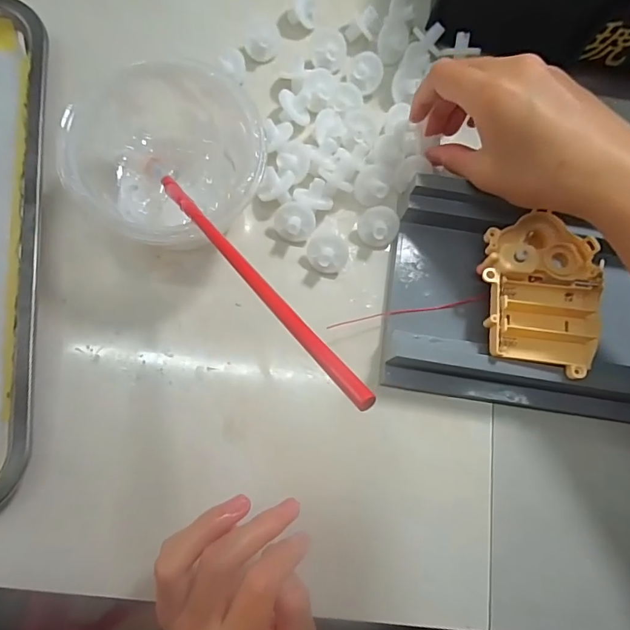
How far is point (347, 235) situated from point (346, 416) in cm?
12.7

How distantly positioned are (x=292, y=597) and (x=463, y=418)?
0.517 ft

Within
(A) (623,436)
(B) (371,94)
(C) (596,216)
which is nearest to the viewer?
(C) (596,216)

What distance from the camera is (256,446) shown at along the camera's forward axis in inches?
10.64

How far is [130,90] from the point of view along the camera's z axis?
10.29 inches

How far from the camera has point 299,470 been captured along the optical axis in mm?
272

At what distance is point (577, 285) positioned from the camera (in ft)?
0.910

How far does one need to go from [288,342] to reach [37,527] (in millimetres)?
190

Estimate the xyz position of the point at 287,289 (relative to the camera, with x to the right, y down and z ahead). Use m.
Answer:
(-0.020, -0.017, 0.294)

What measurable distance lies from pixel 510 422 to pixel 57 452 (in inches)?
11.53

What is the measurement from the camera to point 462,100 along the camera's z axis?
0.259 meters

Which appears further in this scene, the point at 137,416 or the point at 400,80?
the point at 400,80

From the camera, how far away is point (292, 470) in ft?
0.891

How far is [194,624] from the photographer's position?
0.185 m

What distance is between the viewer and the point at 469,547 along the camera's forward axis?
10.76 inches

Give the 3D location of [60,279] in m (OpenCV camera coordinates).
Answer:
(-0.167, -0.023, 0.270)

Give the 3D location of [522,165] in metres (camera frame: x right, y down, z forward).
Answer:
(0.113, -0.081, 0.246)

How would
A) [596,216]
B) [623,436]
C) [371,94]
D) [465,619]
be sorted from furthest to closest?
[371,94] > [623,436] > [465,619] > [596,216]

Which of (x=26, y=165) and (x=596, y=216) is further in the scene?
(x=26, y=165)

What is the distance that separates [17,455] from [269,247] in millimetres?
202

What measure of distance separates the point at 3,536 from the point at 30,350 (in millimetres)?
112

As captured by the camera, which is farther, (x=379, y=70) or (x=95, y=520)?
(x=379, y=70)

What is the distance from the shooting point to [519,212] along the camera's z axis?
29.2 cm
